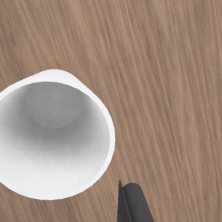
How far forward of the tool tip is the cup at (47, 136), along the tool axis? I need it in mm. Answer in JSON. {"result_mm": 141}
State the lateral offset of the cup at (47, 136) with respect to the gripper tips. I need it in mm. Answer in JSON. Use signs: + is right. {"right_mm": -16}
